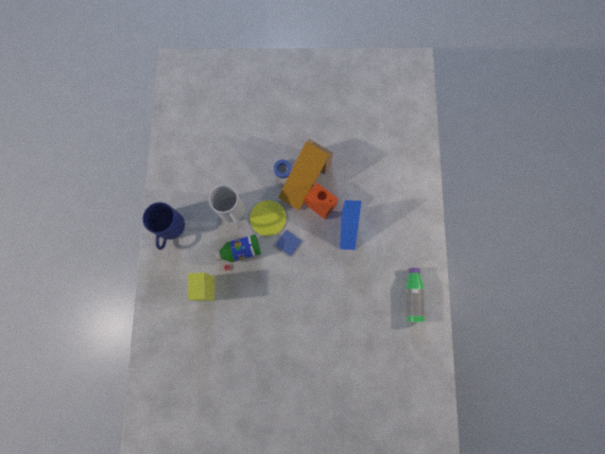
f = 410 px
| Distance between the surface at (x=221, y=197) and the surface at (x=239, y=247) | 16 cm |
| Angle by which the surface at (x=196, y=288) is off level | 0° |
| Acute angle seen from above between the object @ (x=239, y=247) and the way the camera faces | 79° |
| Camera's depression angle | 78° |
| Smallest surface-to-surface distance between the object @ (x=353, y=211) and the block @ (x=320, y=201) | 2 cm |
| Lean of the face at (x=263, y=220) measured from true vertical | 90° |
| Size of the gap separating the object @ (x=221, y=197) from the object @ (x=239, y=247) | 3 cm |
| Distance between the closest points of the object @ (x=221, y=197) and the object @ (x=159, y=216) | 10 cm |
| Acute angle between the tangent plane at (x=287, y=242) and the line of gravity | 90° |
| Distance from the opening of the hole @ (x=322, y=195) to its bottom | 2 cm |
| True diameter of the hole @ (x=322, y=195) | 3 cm |
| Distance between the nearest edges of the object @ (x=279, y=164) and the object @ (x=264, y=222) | 7 cm |
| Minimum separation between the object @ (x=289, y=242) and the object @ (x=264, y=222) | 1 cm |
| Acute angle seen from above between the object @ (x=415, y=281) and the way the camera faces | 7° |
